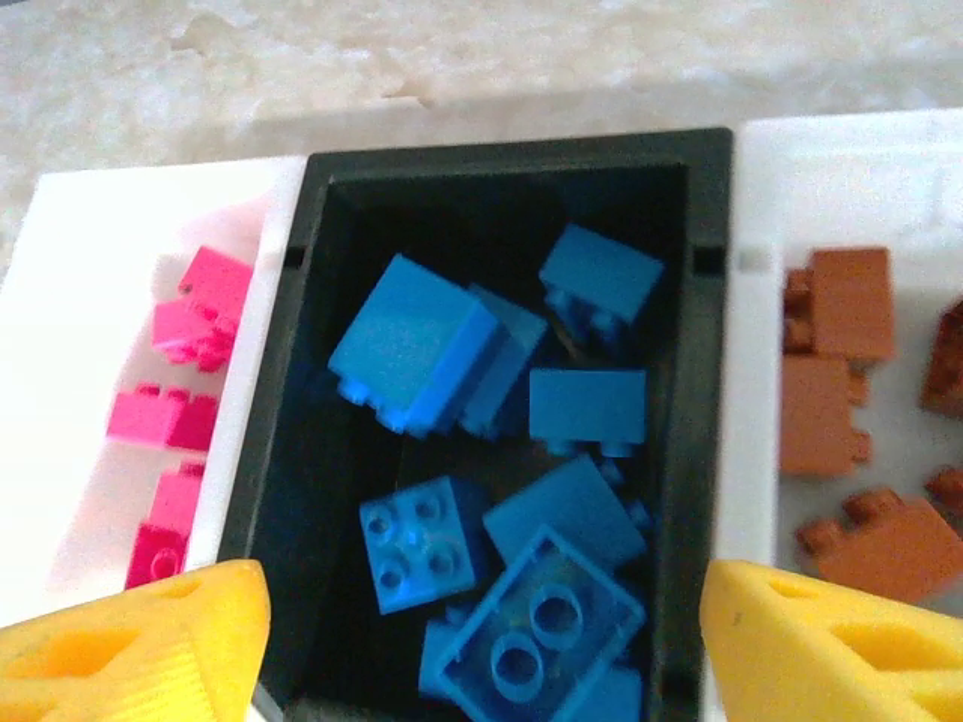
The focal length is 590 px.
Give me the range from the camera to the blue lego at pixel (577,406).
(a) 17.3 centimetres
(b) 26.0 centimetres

(a)

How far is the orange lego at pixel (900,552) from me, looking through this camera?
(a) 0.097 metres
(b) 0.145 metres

(b)

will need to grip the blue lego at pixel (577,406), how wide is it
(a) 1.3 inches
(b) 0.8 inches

(b)

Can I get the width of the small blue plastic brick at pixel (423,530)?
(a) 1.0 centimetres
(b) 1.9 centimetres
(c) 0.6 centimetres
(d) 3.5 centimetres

(d)

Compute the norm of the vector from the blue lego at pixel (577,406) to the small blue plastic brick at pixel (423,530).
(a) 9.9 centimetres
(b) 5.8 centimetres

(b)

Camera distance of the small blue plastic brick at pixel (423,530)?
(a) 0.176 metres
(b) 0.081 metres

(a)

